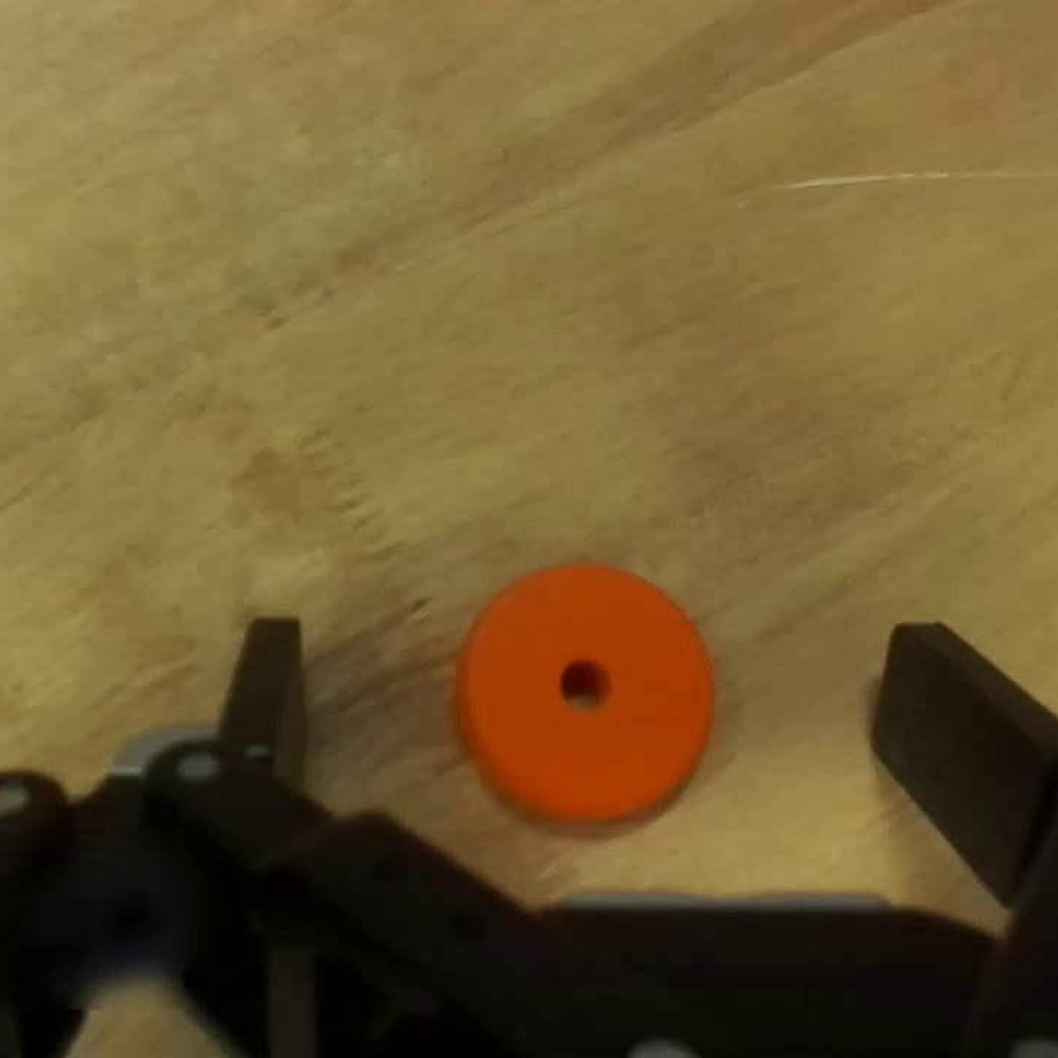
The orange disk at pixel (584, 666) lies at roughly 159mm from the camera.
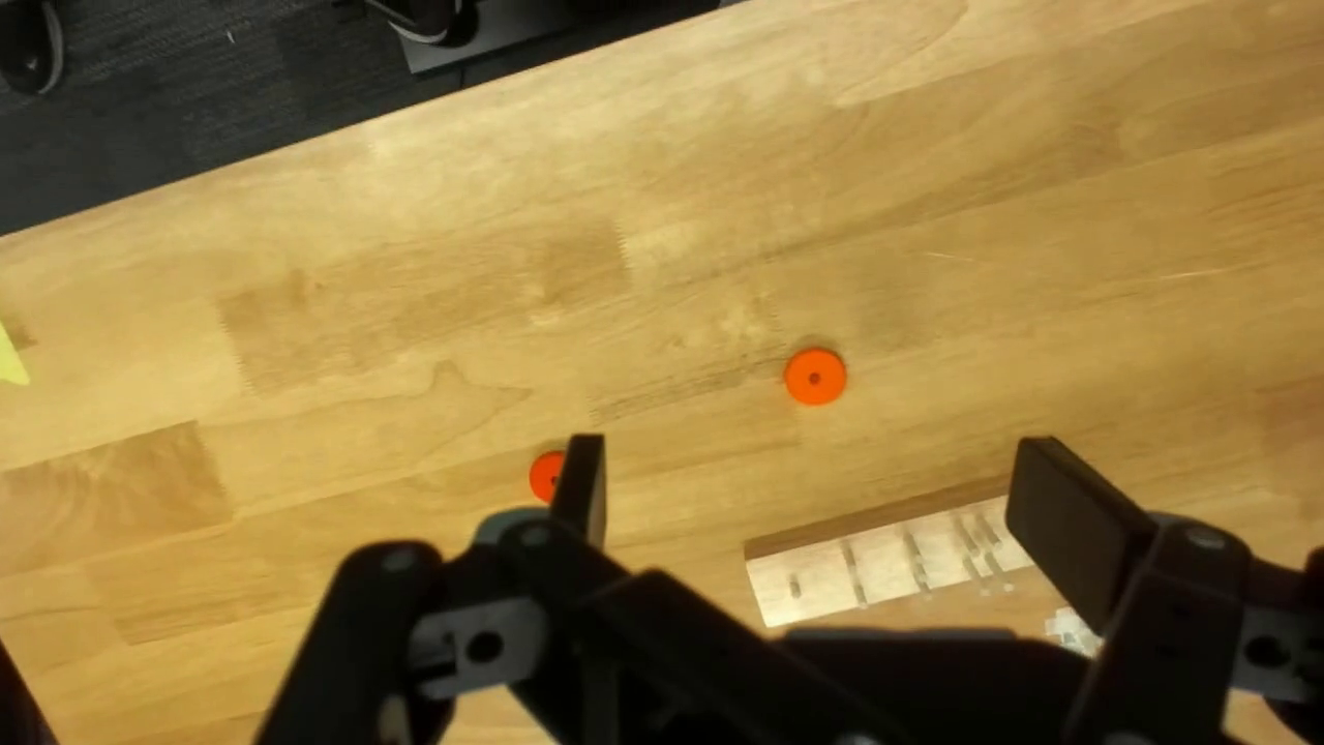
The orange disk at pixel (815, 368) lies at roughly 480mm from the camera.
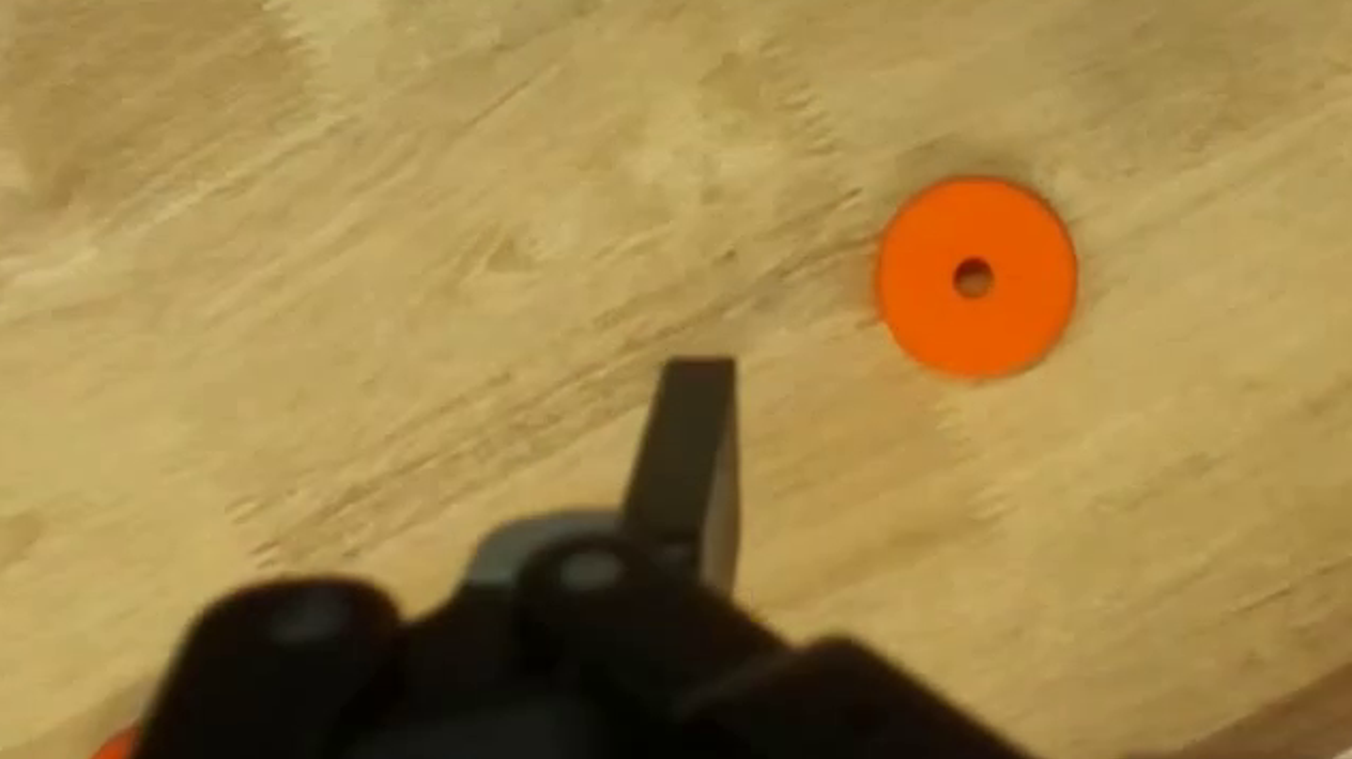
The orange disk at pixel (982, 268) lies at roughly 300mm from the camera.
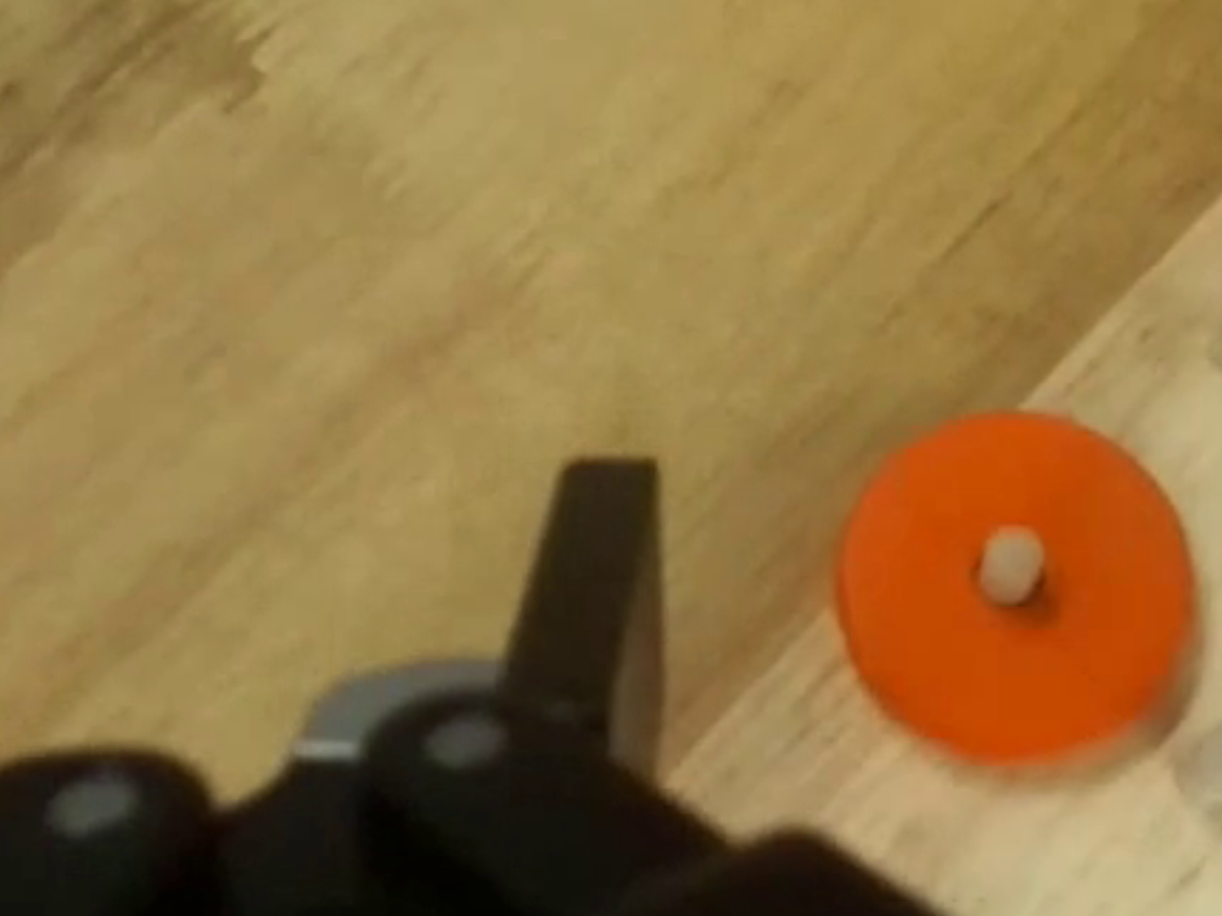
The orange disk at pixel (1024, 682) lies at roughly 212mm from the camera.
